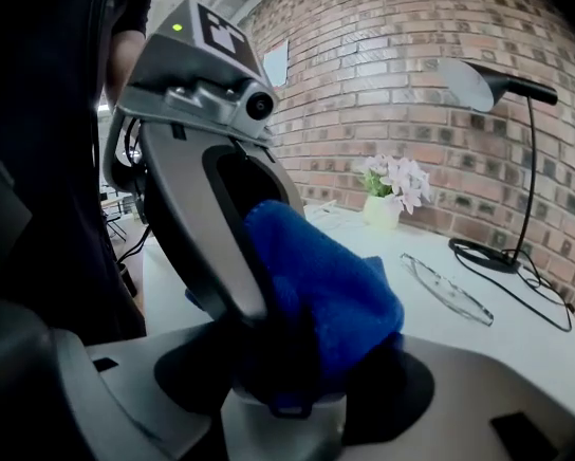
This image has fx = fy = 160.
Tell me how far into the scene the surface at (416, 194) sits, measured from the camera. I need it in millimetres.
307 millimeters
Estimate the distance between the camera and the surface at (369, 145). I need it in millimetres.
469 millimeters
Say the depth of the surface at (366, 181). I need it in millimetres.
428 millimeters
What's the spatial distance between the surface at (366, 181) and the surface at (416, 194)? I need it in millimetres.
152 millimeters
Where along the depth axis is the surface at (300, 143), counting from the camera? I need it in millimetres.
674 millimeters
